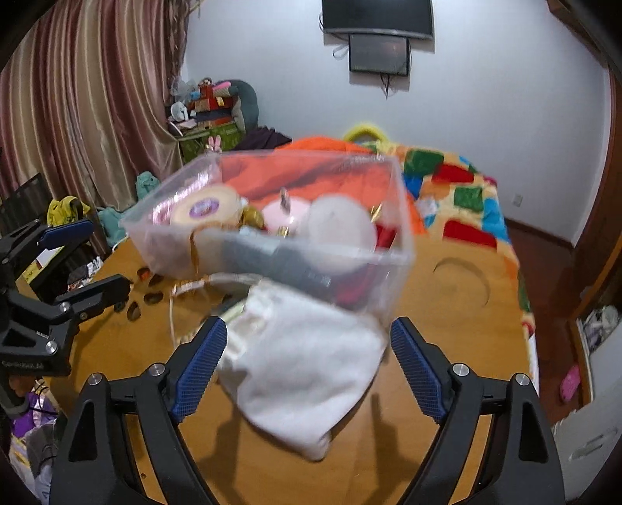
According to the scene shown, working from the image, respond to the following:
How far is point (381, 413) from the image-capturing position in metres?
0.13

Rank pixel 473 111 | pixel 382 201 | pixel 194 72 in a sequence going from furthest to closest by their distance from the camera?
pixel 194 72 → pixel 473 111 → pixel 382 201

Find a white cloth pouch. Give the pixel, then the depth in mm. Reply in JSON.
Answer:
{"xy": [303, 373], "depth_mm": 121}

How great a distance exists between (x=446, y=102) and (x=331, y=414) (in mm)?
1809

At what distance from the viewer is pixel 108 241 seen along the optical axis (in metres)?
1.31

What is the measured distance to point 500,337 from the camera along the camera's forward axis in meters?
0.16

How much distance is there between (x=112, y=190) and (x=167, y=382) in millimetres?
1985

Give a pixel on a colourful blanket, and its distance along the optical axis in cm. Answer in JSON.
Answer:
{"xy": [459, 194], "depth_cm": 58.7}

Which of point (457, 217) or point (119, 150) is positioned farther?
point (119, 150)

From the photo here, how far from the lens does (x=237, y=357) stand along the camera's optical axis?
0.405 ft

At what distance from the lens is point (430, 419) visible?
0.399 feet

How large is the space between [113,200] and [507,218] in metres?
3.13

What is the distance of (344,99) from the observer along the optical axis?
4.687ft

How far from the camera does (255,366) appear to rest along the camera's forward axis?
119mm

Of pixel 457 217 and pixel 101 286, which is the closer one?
pixel 101 286

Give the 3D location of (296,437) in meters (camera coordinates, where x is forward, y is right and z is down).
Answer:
(0.101, -0.005, 0.095)

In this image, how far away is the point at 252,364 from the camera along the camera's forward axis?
4.72 inches

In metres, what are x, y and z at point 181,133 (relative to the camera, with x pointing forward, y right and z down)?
(1.529, -0.988, -0.987)

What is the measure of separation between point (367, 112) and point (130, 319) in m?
1.77
